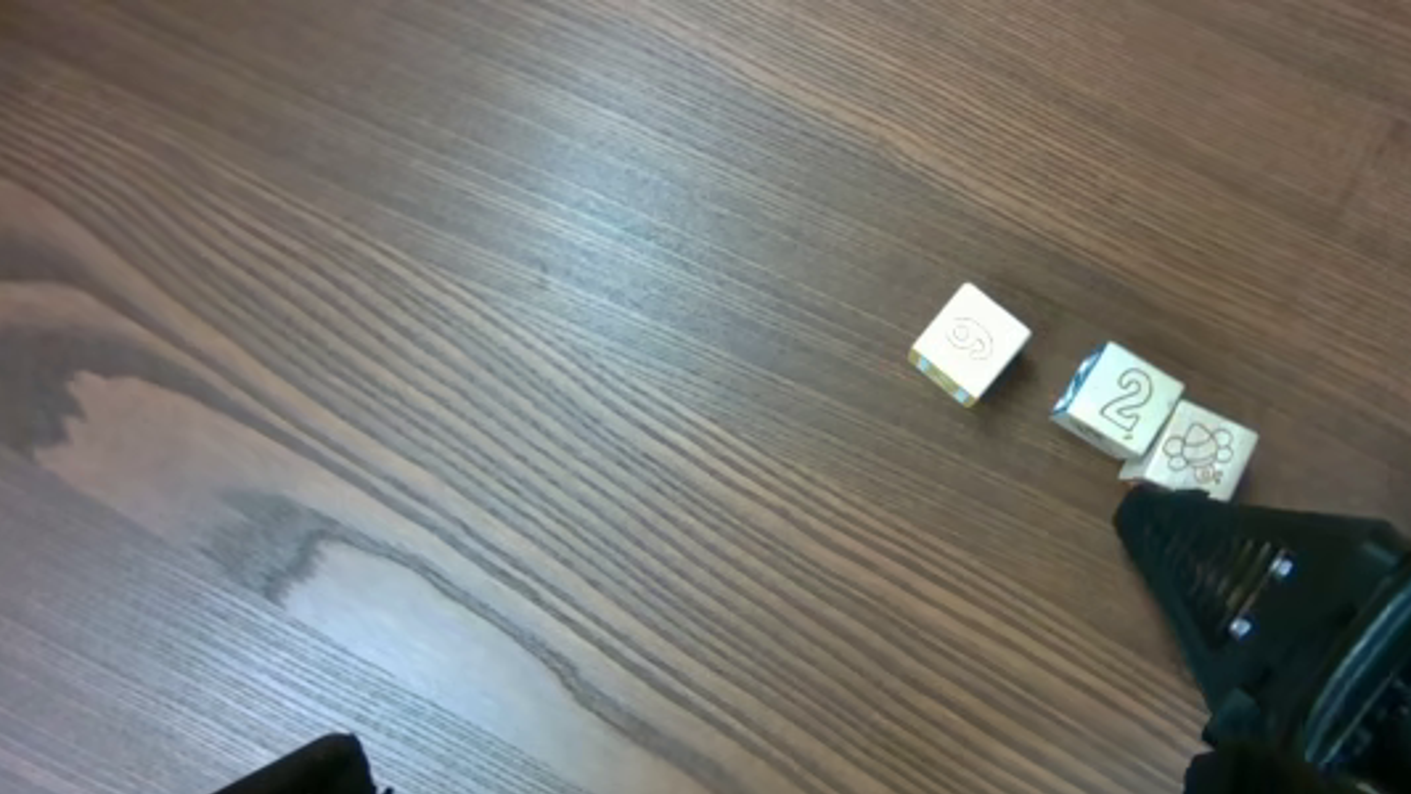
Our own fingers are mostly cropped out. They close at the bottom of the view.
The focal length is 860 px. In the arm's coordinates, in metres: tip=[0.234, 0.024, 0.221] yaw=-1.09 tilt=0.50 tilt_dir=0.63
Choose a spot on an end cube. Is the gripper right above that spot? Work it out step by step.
End cube: at (970, 345)
Going straight down, the gripper lands at: (840, 593)
Offset right in the picture ≈ 0.044 m
Offset up in the picture ≈ 0.089 m
Picture right, in the arm's axes = (cos(yaw), sin(yaw)) = (cos(-1.09), sin(-1.09)) = (0.462, -0.887)
Picture up, in the arm's axes = (-sin(yaw), cos(yaw)) = (0.887, 0.462)
Move = offset right · picture right + offset up · picture up = 0.044 · (0.462, -0.887) + 0.089 · (0.887, 0.462) = (0.099, 0.002) m
New position = tip + move = (0.234, 0.024) + (0.099, 0.002) = (0.333, 0.026) m
Length of the move = √(0.099² + 0.002²) = 0.099 m
Lined up (within 0.02 m)? 0.099 ≥ 0.02, so no
